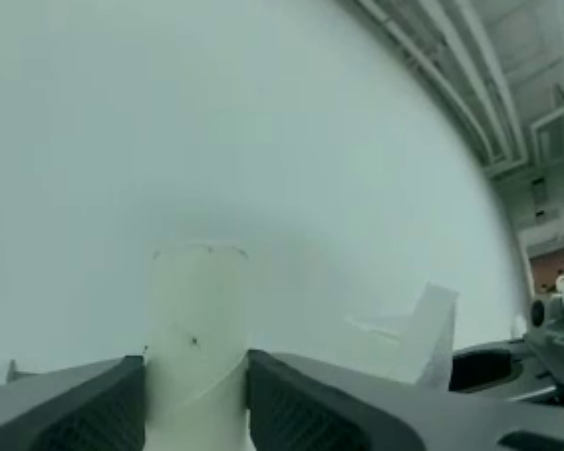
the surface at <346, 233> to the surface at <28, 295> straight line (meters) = 0.472
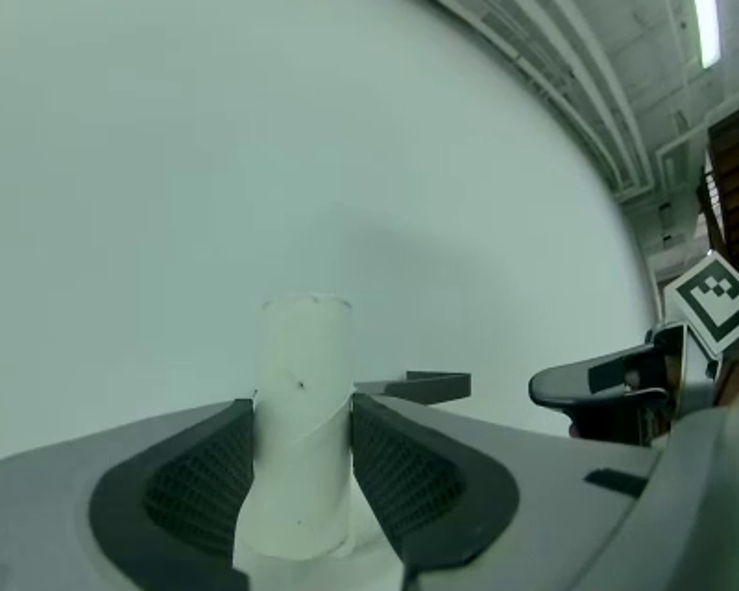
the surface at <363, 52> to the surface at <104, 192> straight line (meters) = 0.551
